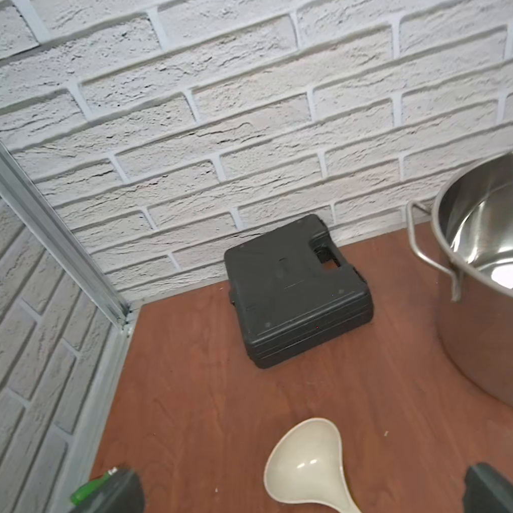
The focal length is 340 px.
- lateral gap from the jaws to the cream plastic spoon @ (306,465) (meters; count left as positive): -0.001
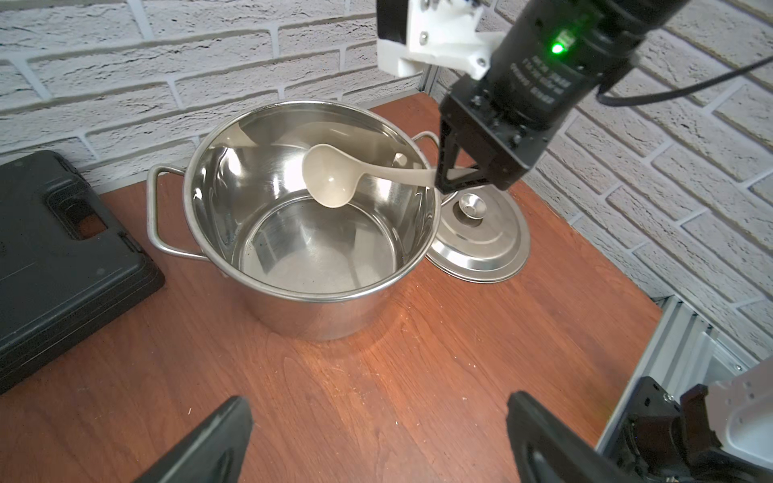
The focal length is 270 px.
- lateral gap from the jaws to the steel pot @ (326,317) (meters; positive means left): +0.056
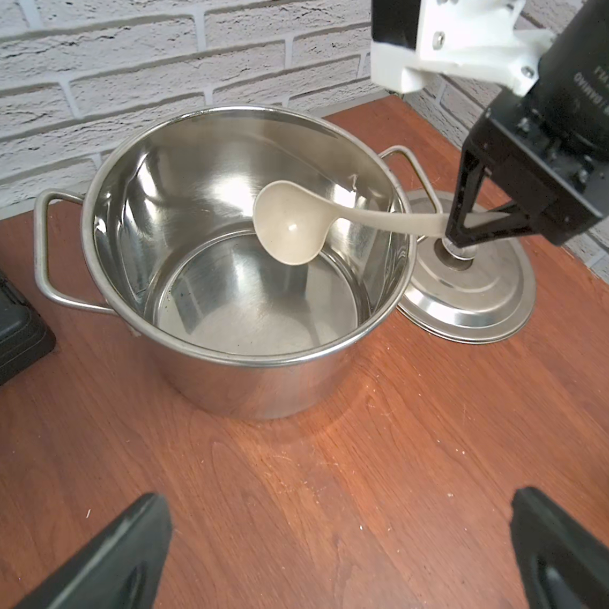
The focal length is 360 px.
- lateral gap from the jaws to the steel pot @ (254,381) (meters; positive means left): +0.067
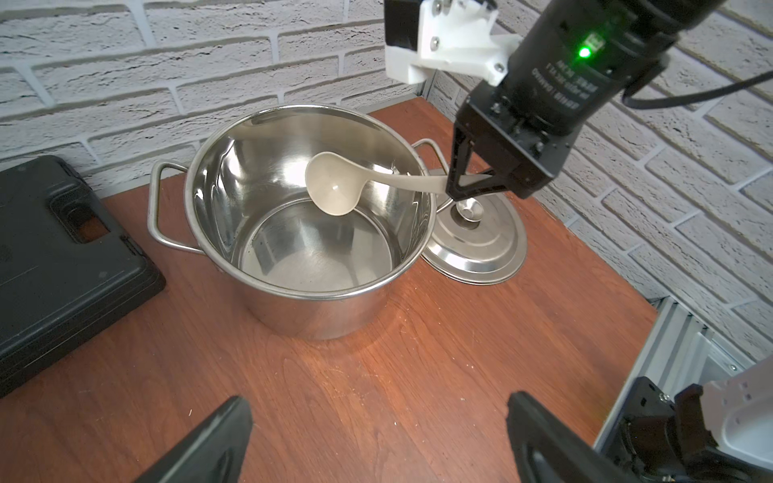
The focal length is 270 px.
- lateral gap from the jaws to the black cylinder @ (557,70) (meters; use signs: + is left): -0.093
